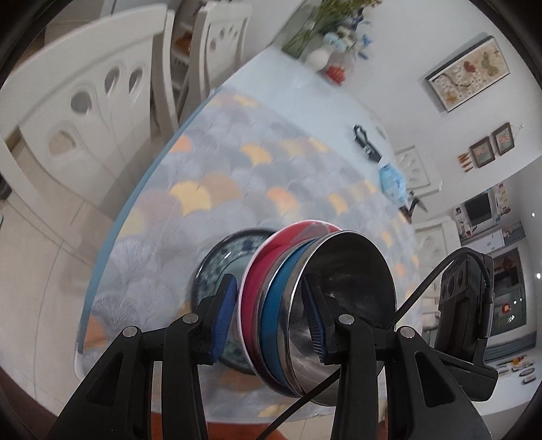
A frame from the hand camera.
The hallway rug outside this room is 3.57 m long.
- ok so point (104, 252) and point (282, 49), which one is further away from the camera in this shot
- Point (282, 49) is the more distant one.
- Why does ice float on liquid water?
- Ice floats because it is less dense than liquid water.
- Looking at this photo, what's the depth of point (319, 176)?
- It's 404 mm away.
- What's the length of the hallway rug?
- 3.57 m
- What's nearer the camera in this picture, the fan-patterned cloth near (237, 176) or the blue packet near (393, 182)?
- The fan-patterned cloth is in front.
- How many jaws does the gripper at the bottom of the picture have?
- The gripper has two jaws.
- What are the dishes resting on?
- A table covered with a patterned cloth.
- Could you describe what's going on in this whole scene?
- A black gripper is reaching over a table with a patterned cloth, close to some nested bowls and a dark plate. White chairs stand around the table, and flowers sit near its far end. Framed pictures hang on the wall in the background.
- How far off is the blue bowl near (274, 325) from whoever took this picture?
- Roughly 92 mm.
